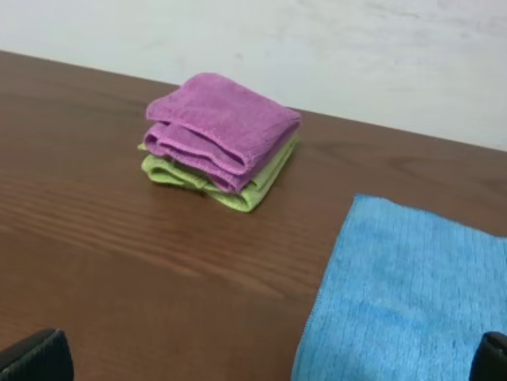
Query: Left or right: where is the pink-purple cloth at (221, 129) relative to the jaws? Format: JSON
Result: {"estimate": "left"}
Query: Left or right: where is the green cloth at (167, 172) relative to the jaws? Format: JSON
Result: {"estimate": "left"}
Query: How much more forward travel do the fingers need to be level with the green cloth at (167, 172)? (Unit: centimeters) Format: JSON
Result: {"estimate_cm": 31.2}
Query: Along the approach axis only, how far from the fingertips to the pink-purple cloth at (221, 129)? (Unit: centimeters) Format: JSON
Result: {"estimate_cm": 29.9}
